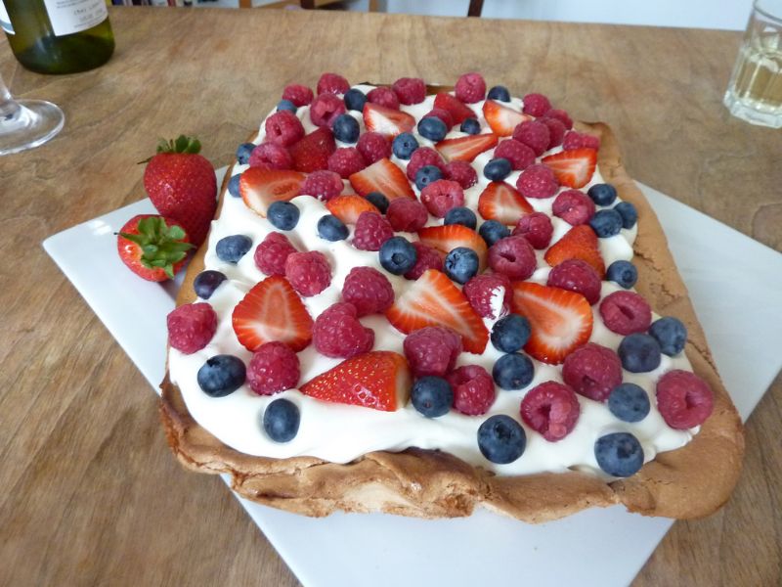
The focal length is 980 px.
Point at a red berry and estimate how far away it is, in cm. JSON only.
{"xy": [550, 410], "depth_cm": 31.4}
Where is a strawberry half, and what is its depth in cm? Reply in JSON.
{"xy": [438, 310], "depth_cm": 34.2}
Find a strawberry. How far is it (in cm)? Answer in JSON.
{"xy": [365, 382], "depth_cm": 31.4}
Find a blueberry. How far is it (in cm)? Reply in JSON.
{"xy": [501, 439], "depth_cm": 30.9}
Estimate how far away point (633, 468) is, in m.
0.31
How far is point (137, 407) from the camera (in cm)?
37.1
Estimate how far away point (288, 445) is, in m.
0.31
